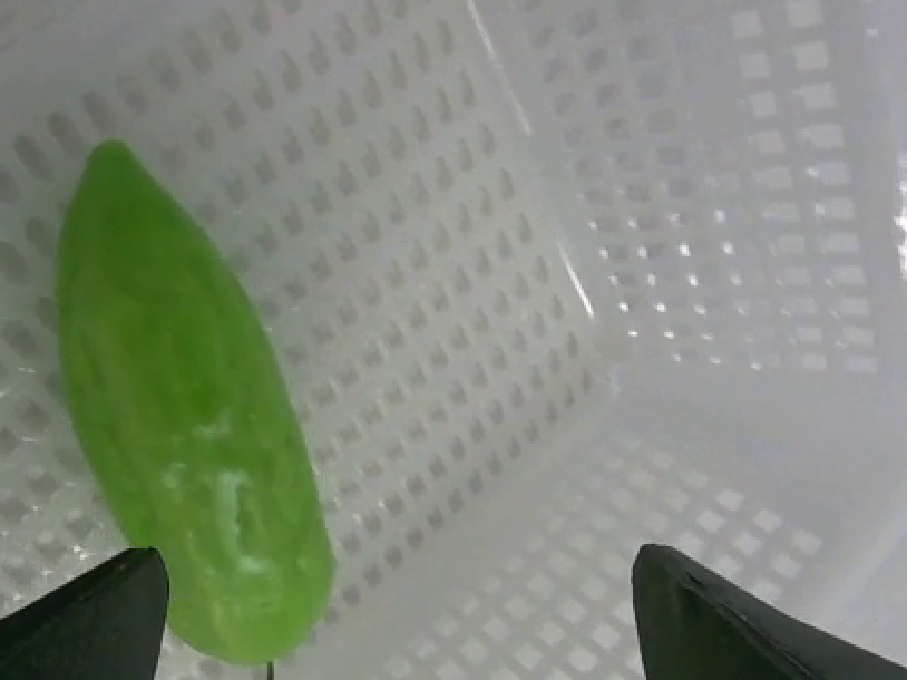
how much further forward from the fingertips to the perforated basket at (736,192)
Round it.
14 centimeters
does the gripper need to shift left to line up with the perforated basket at (736,192)
(Y/N)
N
